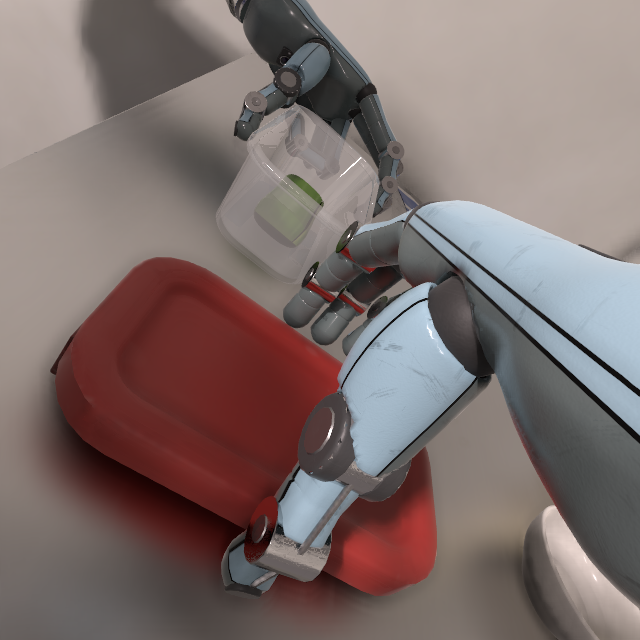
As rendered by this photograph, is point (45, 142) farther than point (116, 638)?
Yes

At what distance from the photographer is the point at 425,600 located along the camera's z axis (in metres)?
0.21

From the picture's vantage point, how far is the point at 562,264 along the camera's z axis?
0.276ft

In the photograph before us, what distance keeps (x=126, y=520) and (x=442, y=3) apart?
26.69 inches

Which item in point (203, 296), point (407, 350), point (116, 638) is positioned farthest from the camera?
point (203, 296)

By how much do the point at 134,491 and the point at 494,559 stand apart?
0.21 meters

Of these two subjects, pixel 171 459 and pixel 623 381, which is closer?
pixel 623 381

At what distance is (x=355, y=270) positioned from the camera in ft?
0.70

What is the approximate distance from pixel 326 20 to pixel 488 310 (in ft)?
2.16

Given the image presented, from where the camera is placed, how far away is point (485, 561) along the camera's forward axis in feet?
0.86

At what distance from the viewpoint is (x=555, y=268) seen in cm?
8.4

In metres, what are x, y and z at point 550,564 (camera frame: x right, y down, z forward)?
(0.121, 0.128, 0.247)

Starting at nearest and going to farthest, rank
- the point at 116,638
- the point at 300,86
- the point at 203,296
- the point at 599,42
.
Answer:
the point at 116,638 < the point at 203,296 < the point at 300,86 < the point at 599,42

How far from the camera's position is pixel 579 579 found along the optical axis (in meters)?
0.29

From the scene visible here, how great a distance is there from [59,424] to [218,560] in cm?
7.2

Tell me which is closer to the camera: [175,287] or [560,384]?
[560,384]

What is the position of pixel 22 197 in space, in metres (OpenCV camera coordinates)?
(-0.133, -0.055, 0.210)

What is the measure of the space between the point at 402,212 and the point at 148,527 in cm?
52.0

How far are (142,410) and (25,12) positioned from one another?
0.76m

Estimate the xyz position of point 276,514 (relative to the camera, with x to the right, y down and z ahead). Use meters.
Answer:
(-0.012, 0.053, 0.129)

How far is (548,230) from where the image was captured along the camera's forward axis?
747 mm

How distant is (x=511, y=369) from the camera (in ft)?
0.26

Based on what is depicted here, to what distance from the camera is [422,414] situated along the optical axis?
0.11 metres
